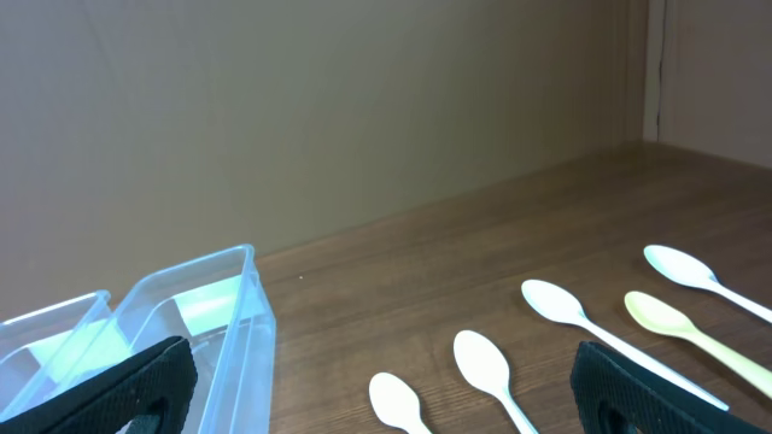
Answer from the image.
If you had to nudge the yellow spoon at (x=655, y=315) into the gripper's reach, which direction, left or right, in the camera frame would you nudge it?
Left
In image terms, which way, left or right, should the gripper shift to go from the yellow spoon at (x=655, y=315) over to the white plastic spoon at (x=392, y=396)?
Left
